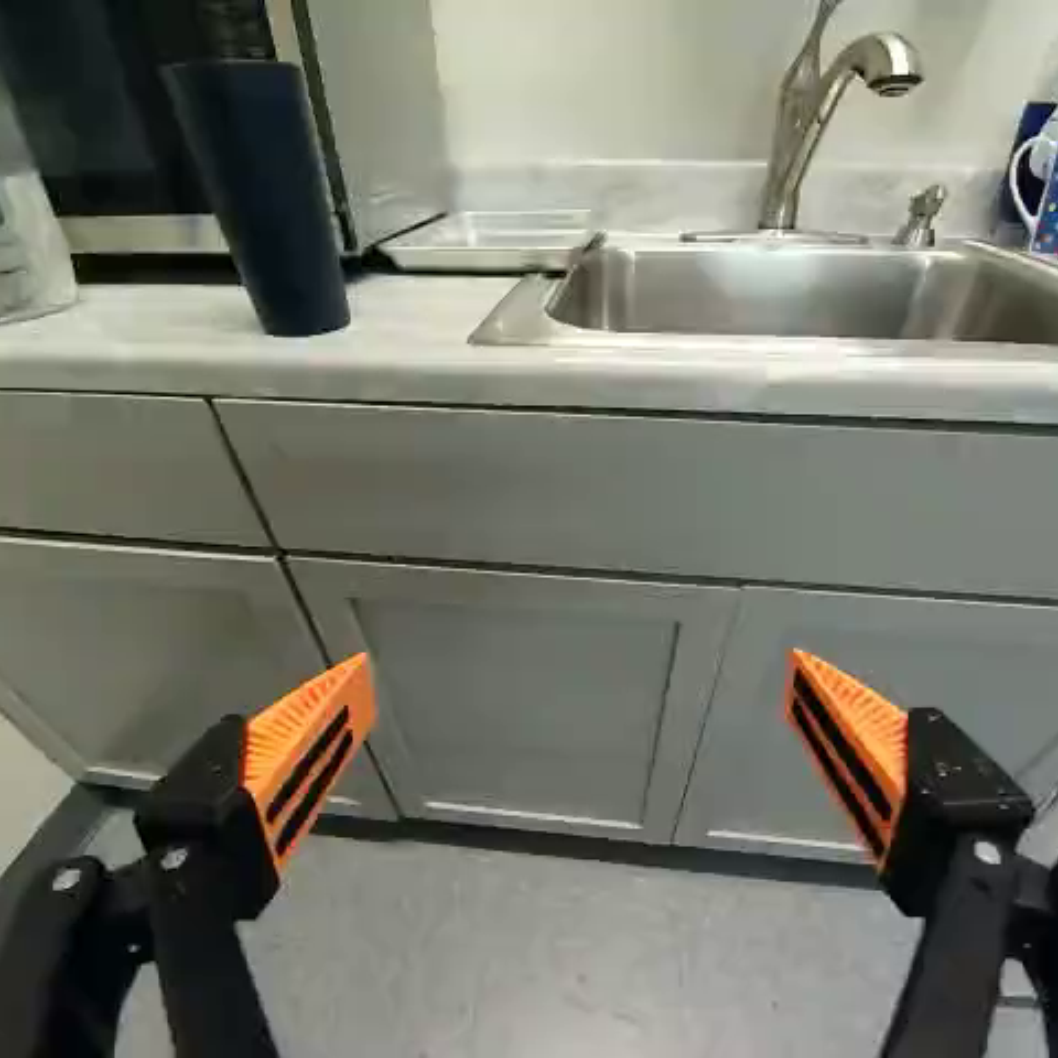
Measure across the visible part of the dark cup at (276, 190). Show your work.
True size ~ 8.0 cm
Endpoints: (215, 211), (322, 175)
Apparent size = sqrt((322 - 215)**2 + (211 - 175)**2) = 113 px
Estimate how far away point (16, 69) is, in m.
0.449
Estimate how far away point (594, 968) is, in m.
0.811
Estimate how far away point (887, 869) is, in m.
0.122
